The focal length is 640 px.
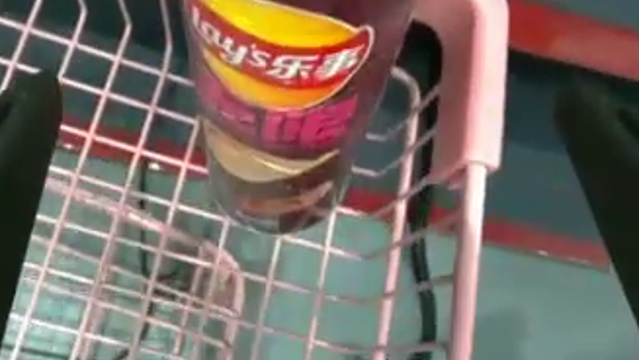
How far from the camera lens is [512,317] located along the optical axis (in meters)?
1.014

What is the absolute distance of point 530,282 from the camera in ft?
3.381

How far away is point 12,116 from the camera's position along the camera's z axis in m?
0.108

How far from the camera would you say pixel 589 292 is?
105.9 cm

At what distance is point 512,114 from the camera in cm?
97.1

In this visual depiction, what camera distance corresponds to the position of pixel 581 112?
0.398ft

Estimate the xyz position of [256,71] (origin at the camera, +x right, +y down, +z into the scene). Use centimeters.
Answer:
(-1.6, -2.7, 15.9)

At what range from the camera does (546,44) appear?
21.72 inches

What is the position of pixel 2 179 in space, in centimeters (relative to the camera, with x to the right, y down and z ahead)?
(-5.1, 0.0, 9.7)

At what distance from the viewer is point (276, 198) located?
0.814ft

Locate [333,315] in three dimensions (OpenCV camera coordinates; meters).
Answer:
(0.015, 0.196, 0.942)

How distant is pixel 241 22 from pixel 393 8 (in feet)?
0.115

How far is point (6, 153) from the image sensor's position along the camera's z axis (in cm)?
10.0

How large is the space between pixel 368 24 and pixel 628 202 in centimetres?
6.5
